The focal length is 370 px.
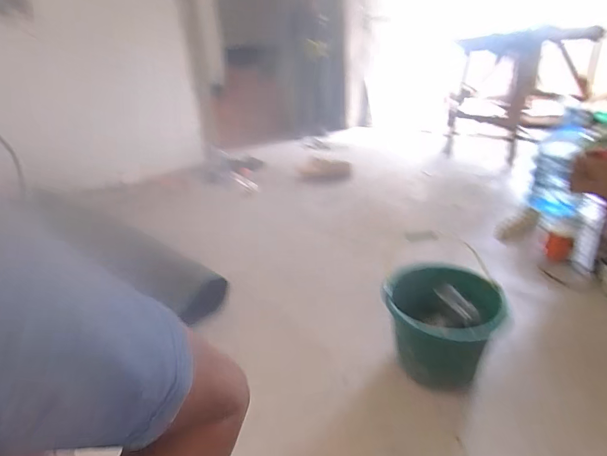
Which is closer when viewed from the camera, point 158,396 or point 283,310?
point 158,396

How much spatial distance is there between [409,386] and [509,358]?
12.49 inches

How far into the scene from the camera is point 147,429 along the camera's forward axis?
21.2 cm

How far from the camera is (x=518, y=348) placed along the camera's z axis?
103.8 cm

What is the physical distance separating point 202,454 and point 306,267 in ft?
4.26

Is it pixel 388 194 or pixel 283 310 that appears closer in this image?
pixel 283 310

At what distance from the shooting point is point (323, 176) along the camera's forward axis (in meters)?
2.70

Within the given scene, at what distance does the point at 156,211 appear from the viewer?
2.13 meters

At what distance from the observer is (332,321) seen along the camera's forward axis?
1.18 metres

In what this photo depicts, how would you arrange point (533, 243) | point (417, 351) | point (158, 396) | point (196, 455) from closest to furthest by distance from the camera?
point (158, 396), point (196, 455), point (417, 351), point (533, 243)

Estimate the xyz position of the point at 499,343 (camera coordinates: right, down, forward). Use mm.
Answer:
(564, 332, 1052)

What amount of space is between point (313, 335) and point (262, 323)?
0.20m

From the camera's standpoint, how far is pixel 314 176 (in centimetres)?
274.9

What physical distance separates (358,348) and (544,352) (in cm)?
52.3

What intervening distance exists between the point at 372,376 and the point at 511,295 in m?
0.57

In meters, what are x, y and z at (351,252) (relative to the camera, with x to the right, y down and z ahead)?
(0.206, 0.105, 1.549)

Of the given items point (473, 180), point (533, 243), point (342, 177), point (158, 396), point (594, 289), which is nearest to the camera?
point (158, 396)

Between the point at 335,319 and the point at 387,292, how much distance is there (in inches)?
11.86

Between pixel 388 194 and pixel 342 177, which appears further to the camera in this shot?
pixel 342 177

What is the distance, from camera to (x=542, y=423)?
2.810 feet

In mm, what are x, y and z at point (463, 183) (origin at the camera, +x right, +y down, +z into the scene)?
(1003, -276, 2291)

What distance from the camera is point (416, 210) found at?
2179 mm

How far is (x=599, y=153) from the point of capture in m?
1.27
